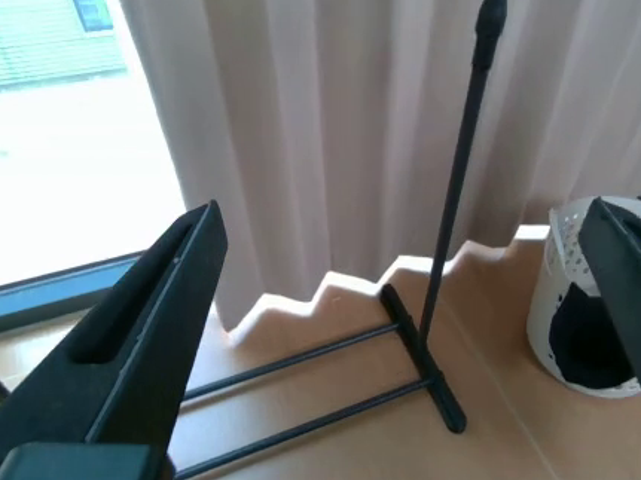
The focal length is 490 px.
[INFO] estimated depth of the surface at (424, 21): 0.85m
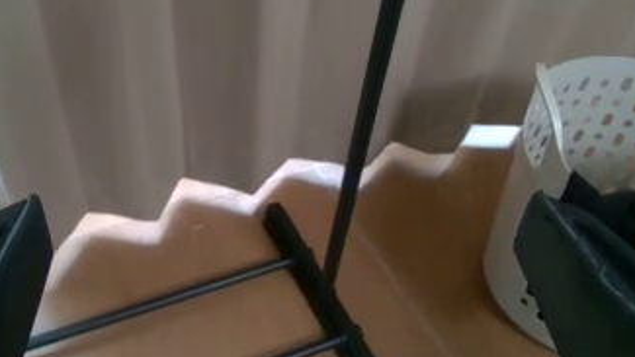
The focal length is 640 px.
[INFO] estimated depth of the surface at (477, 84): 1.21m
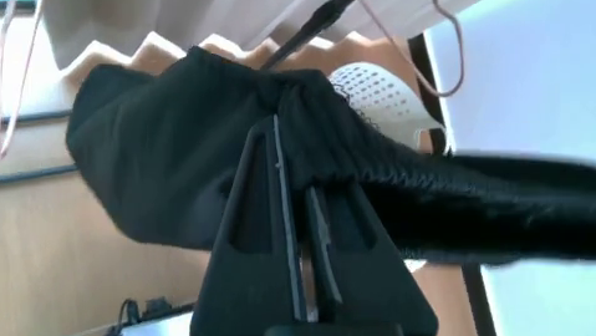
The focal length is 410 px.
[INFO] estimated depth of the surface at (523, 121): 1.46m
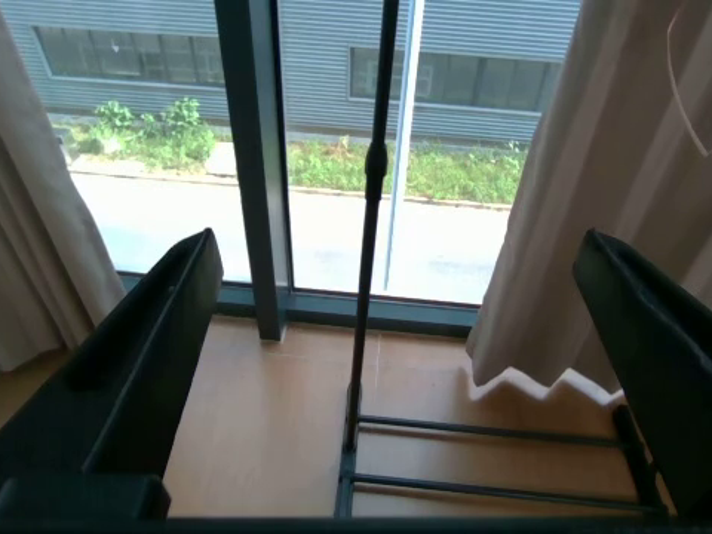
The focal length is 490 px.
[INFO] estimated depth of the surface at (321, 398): 1.33m
